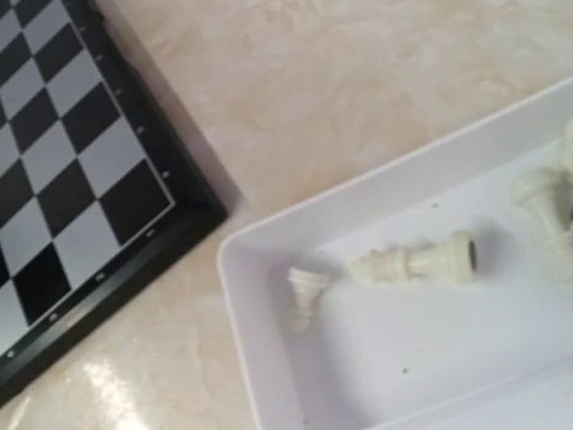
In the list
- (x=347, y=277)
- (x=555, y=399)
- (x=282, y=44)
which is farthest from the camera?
(x=282, y=44)

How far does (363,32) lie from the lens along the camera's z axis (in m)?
0.279

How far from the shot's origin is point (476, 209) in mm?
228

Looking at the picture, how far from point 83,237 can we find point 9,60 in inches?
6.09

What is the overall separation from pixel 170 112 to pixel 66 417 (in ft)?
0.523

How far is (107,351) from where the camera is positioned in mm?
277

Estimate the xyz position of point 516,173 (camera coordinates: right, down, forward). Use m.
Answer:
(0.087, -0.015, 0.227)

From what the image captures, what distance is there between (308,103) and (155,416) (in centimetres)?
15.3

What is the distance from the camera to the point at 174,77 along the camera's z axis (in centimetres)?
31.8

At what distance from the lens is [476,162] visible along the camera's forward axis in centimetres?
22.3

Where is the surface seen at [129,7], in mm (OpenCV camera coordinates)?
(-94, -125, 354)

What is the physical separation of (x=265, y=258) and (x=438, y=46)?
0.118 m

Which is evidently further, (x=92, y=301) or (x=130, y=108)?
(x=130, y=108)

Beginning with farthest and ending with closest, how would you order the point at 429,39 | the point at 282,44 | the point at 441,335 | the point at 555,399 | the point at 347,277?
the point at 282,44
the point at 429,39
the point at 347,277
the point at 441,335
the point at 555,399

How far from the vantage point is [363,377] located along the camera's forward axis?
0.738 ft

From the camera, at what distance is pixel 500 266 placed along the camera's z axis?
217 mm

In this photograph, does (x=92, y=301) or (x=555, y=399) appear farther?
(x=92, y=301)

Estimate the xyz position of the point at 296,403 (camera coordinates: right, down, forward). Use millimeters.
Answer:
(4, 71, 229)

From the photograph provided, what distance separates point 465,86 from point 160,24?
0.178 meters

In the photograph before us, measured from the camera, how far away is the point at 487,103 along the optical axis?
0.796 feet

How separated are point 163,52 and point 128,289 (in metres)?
0.135

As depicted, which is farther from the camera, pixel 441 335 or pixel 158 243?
pixel 158 243

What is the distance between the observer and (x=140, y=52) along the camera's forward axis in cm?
33.6
